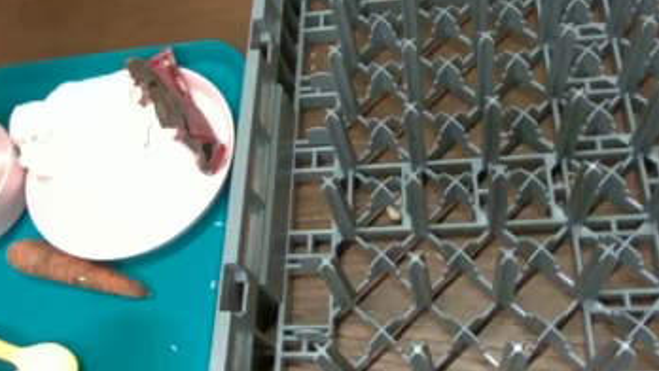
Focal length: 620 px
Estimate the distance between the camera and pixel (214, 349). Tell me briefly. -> Looks like 34.0 centimeters.
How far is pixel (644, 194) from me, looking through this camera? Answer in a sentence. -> It's about 41.7 centimeters away.
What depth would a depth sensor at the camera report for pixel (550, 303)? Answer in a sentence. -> I'd say 40.7 centimeters.
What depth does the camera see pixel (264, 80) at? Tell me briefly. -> Looks like 43.8 centimeters.
